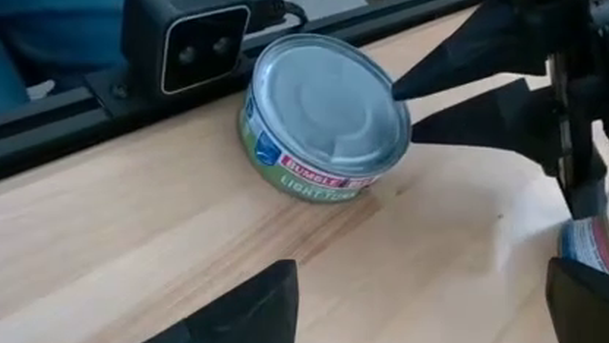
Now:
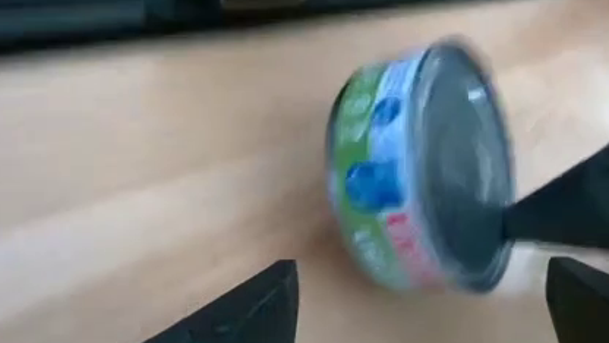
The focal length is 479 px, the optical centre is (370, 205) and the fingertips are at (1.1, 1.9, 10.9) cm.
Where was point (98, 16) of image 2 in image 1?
[70, 129]
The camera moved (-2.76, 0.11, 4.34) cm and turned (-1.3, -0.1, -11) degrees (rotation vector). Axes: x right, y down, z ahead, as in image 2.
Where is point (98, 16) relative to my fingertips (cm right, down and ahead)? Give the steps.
In image 1: (70, 129)
Lens distortion: small
Corrected for the turn = (70, 129) rotated by (1.3, 0.1, 11) degrees = (91, 62)
Disparity in y = 62 - 16 = 46 px
Pixels from centre = 62 - 205 = -143 px
Depth = (focal length · move down - pixels from centre · move ahead) / disparity = (479 · 0.11 - (-143) · 4.34) / 46 = (52.69 - (-620.62)) / 46 = 673.31 / 46 = 14.6 cm
Right of the camera = (x - centre x) · depth / focal length = (98 - 370) · 14.6 / 479 = -8.3 cm
Down from the camera = (y - centre y) · depth / focal length = (16 - 205) · 14.6 / 479 = -5.8 cm
Offset = (right, down, depth) - fingertips = (-8.3, -5.8, 14.6) - (1.1, 1.9, 10.9) = (-9.4, -7.7, 3.7) cm
Between the fingers? no
